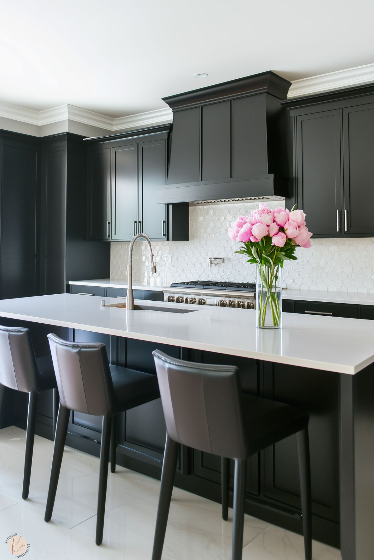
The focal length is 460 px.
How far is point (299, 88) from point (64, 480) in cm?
360

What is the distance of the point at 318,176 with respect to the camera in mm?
3743

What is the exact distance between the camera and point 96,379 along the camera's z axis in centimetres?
198

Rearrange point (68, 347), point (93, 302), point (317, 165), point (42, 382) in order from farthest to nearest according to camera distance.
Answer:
point (317, 165) > point (93, 302) > point (42, 382) > point (68, 347)

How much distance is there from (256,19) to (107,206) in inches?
104

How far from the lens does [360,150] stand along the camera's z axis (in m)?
3.53

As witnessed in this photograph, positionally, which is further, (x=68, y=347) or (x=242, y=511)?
(x=68, y=347)

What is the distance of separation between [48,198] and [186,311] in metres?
2.90

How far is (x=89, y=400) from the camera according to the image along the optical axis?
2.03 m

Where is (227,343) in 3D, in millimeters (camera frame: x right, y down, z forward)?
(156, 244, 1779)

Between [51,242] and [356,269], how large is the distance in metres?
3.18

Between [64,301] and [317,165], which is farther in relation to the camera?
[317,165]

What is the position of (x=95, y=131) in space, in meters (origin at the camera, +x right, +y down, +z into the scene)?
(-1.04, -1.70, 5.27)

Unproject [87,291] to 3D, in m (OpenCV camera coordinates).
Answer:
(-1.04, 0.13, 4.84)

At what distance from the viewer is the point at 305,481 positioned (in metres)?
1.87

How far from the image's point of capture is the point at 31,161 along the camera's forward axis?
5073mm

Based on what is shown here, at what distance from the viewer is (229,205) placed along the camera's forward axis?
4.58m

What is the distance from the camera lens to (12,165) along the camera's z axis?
489 cm

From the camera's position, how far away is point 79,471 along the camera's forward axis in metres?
2.77

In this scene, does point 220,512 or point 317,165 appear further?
point 317,165

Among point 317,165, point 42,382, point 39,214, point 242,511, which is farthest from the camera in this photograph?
point 39,214

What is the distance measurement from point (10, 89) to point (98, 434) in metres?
3.34

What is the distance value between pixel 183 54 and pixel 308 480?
9.99ft
